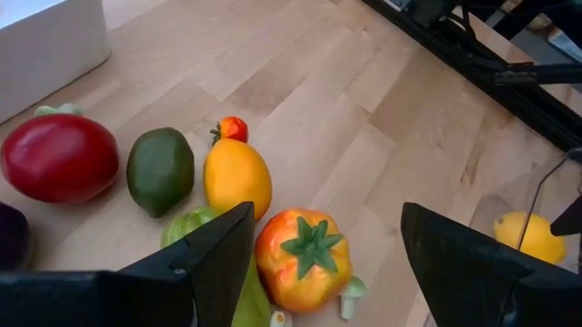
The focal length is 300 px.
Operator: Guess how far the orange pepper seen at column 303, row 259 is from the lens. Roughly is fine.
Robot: About 8 inches
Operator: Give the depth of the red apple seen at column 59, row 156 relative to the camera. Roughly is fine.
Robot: About 8 inches
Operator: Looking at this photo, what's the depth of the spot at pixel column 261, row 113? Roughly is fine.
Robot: About 13 inches
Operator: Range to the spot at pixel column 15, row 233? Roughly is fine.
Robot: About 8 inches
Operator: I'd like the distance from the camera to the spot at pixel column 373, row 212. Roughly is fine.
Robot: About 13 inches
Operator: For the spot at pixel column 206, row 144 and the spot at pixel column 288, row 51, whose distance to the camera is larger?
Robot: The spot at pixel column 288, row 51
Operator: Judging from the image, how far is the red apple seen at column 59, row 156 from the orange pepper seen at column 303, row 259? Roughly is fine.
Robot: About 7 inches
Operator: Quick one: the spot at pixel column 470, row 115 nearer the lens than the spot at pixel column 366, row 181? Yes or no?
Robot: No
